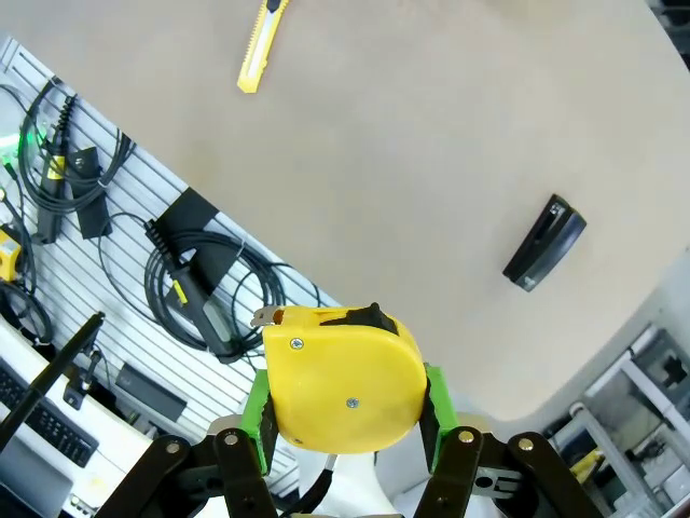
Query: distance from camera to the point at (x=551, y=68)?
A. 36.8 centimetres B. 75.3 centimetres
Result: A
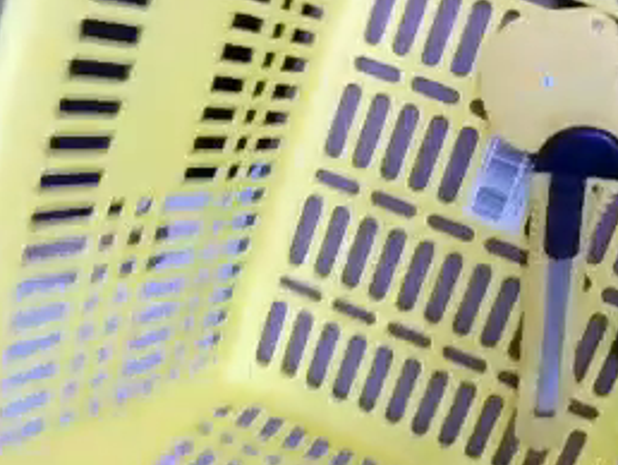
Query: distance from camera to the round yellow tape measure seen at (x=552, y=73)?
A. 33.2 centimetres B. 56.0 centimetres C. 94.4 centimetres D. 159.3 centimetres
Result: A
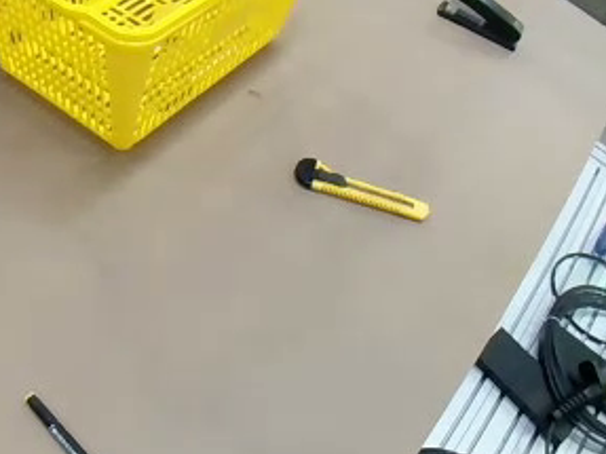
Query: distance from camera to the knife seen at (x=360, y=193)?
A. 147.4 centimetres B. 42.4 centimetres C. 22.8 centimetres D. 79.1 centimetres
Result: D
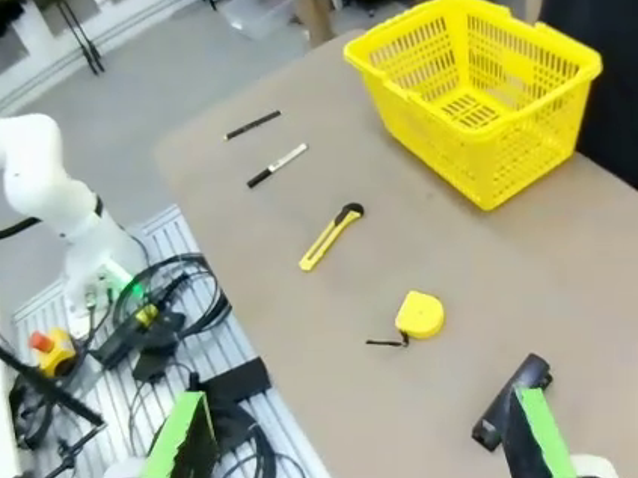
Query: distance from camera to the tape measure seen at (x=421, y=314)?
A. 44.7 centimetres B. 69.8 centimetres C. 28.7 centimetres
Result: B
